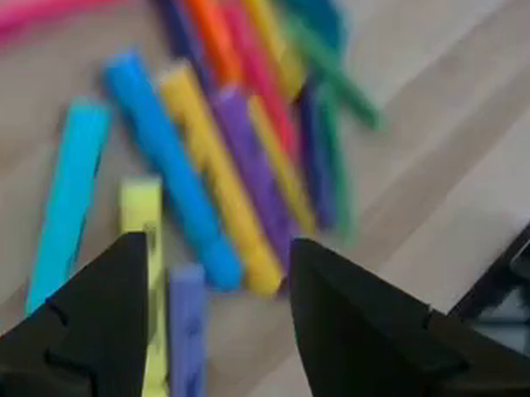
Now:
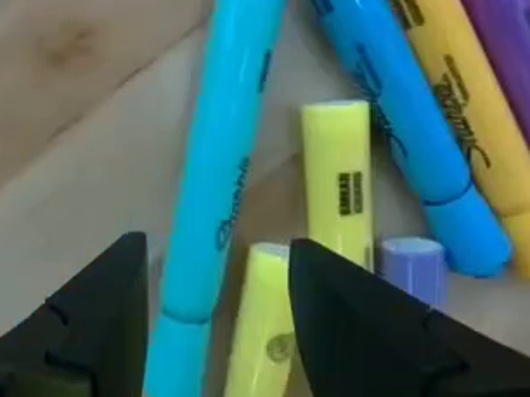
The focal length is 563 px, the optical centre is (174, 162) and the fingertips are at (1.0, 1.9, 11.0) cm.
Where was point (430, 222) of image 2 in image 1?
[197, 256]
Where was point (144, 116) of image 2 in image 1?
[14, 193]
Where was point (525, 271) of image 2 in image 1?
[252, 285]
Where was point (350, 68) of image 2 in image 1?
[151, 161]
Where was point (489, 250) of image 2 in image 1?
[232, 272]
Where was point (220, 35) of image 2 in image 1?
[71, 138]
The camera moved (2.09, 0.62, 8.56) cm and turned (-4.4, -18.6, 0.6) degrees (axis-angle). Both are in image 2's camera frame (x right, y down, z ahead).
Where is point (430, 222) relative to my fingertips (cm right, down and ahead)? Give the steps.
Match in image 1: (197, 256)
Lens distortion: small
Corrected for the turn = (197, 256) rotated by (4.4, 18.6, -0.6) degrees = (389, 215)
Parallax in x = 389 − 430 = -41 px
Pixels from centre = 389 − 174 = 215 px
Depth = (focal length × move right − pixels from centre × move ahead) ÷ parallax = (563 × 2.09 − 215 × 8.56) ÷ (-41) = (1176.67 − 1840.4) ÷ (-41) = -663.73 ÷ (-41) = 16.2 cm
Right of the camera = (x − centre x) × depth ÷ focal length = (430 − 174) × 16.2 ÷ 563 = 7.4 cm
Down from the camera = (y − centre y) × depth ÷ focal length = (222 − 162) × 16.2 ÷ 563 = 1.7 cm
From the fingertips = (right, down, depth) − fingertips = (7.4, 1.7, 16.2) − (1.0, 1.9, 11.0) = (6.4, -0.2, 5.2) cm
Would the fingertips close on that exact spot? no
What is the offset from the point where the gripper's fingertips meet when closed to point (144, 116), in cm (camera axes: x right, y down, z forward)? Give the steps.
Match in image 1: (14, 193)
Lens distortion: small
Corrected for the turn = (14, 193) rotated by (4.4, 18.6, -0.6) degrees = (201, 150)
Parallax in x = 201 − 144 = 57 px
Pixels from centre = 201 − 174 = 27 px
Depth = (focal length × move right − pixels from centre × move ahead) ÷ parallax = (563 × 2.09 − 27 × 8.56) ÷ 57 = (1176.67 − 231.12) ÷ 57 = 945.55 ÷ 57 = 16.6 cm
Right of the camera = (x − centre x) × depth ÷ focal length = (144 − 174) × 16.6 ÷ 563 = -0.9 cm
Down from the camera = (y − centre y) × depth ÷ focal length = (116 − 162) × 16.6 ÷ 563 = -1.4 cm
From the fingertips = (right, down, depth) − fingertips = (-0.9, -1.4, 16.6) − (1.0, 1.9, 11.0) = (-1.9, -3.3, 5.6) cm
Would the fingertips close on that exact spot? no
